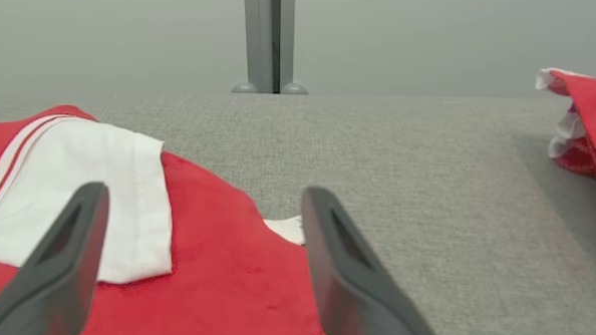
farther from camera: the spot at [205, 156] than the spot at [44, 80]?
no
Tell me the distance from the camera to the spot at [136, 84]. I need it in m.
around 0.693 m
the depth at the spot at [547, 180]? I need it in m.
around 0.292 m
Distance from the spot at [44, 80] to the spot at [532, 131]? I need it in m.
around 0.658 m
